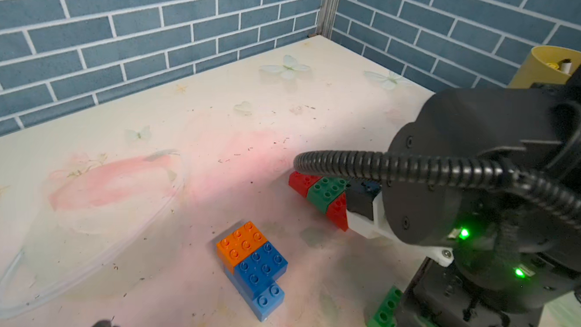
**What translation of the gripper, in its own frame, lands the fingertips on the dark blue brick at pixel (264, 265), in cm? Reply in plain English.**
The fingertips will meet the dark blue brick at pixel (264, 265) after a gripper-frame move of 0.6 centimeters to the right, 13.8 centimeters down and 15.5 centimeters forward.

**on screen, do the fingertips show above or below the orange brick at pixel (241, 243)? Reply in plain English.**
The fingertips appear below the orange brick at pixel (241, 243) in the image.

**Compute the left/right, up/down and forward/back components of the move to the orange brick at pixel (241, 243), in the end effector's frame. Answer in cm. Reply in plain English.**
Using the gripper's own axes, the move from the fingertips to the orange brick at pixel (241, 243) is 1.8 centimeters to the left, 13.2 centimeters down and 17.9 centimeters forward.

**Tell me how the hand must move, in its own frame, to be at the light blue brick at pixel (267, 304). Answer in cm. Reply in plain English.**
The fingertips will meet the light blue brick at pixel (267, 304) after a gripper-frame move of 0.9 centimeters to the right, 15.8 centimeters down and 12.9 centimeters forward.

